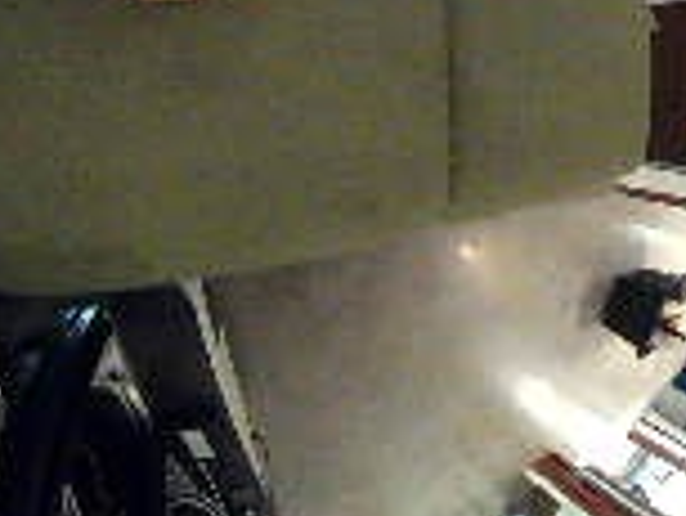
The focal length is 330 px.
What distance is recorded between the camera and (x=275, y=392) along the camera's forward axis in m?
1.004

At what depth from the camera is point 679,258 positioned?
1.937m

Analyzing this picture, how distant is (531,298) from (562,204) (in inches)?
15.66

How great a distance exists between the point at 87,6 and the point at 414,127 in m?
0.337

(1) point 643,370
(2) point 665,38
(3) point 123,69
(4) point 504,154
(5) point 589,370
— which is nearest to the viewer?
(3) point 123,69

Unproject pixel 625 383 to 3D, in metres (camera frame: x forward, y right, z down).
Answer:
(2.306, 2.309, 1.283)

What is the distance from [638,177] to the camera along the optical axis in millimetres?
1176

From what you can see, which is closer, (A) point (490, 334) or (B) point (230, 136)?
(B) point (230, 136)

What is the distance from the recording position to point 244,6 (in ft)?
0.749

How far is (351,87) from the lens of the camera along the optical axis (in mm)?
289

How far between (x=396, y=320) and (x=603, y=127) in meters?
0.770

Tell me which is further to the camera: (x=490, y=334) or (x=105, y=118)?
(x=490, y=334)

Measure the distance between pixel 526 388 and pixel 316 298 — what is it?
1.260 metres

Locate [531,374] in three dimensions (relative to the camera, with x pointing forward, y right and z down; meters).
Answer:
(1.485, 0.864, 0.610)

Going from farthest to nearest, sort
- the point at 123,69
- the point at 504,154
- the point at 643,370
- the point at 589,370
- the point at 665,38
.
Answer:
the point at 643,370 → the point at 589,370 → the point at 665,38 → the point at 504,154 → the point at 123,69

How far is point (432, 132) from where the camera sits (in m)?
0.337

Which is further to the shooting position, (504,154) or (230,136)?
(504,154)

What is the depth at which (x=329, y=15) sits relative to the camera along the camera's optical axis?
0.252 metres

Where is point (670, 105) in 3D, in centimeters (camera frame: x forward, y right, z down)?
(96.5, 148.2, -56.1)

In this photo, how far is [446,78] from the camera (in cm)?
31.5

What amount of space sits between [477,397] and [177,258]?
1420mm

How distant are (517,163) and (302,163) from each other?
28.9 centimetres

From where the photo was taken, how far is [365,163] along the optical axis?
32.8 centimetres
